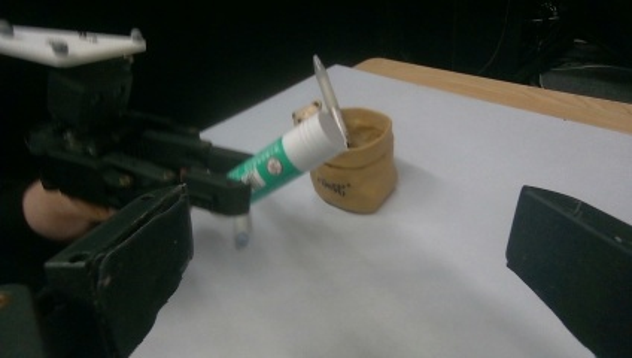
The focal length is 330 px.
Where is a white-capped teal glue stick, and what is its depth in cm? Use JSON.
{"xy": [307, 145], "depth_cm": 16.9}
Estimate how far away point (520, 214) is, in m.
0.081
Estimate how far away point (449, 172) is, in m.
0.328
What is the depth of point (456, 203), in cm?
29.3
